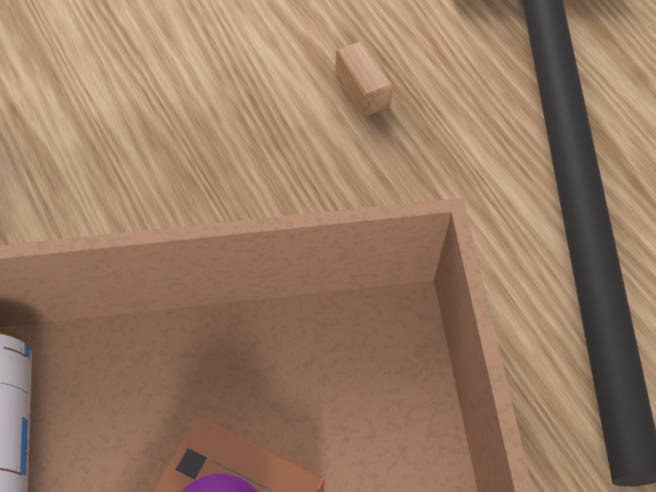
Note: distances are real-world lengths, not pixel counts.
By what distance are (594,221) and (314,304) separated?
0.517 ft

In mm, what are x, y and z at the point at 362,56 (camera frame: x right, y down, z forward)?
(21, -115, 548)

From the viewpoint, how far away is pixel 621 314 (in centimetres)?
46.4

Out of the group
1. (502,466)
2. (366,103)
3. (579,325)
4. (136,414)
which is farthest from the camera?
(366,103)

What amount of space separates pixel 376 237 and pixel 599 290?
0.402 feet

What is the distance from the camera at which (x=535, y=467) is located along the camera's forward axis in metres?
0.449

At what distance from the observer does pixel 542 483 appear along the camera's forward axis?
446 millimetres

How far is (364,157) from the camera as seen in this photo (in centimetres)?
53.9

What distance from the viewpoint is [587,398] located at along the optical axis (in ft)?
1.533

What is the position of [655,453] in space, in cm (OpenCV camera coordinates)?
(15.6, 9.8, 43.0)

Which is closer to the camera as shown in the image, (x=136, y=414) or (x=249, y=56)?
(x=136, y=414)

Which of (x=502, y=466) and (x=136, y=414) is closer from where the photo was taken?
(x=502, y=466)

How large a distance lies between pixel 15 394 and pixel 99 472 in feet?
0.190

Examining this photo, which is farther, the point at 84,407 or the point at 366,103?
the point at 366,103

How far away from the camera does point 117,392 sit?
1.515 ft

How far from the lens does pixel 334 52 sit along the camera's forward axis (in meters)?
0.577

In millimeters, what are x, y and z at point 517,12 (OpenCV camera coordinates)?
(125, -154, 597)

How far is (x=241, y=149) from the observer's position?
0.540 m

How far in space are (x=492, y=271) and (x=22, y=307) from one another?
0.251 m

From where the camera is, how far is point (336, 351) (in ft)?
1.557

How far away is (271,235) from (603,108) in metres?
0.248

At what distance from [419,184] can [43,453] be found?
0.828 ft

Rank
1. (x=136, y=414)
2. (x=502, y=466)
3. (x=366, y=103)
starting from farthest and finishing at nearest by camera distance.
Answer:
(x=366, y=103) > (x=136, y=414) > (x=502, y=466)
